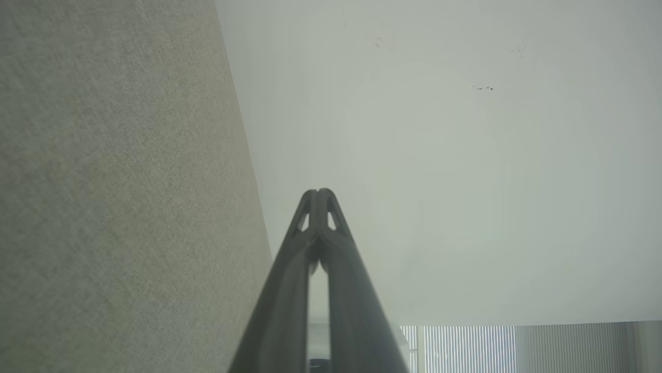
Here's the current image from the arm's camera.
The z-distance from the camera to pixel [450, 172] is 24.1 in.
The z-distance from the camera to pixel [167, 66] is 7.4 in.
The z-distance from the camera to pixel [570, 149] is 21.8 in.
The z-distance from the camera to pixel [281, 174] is 25.6 in.
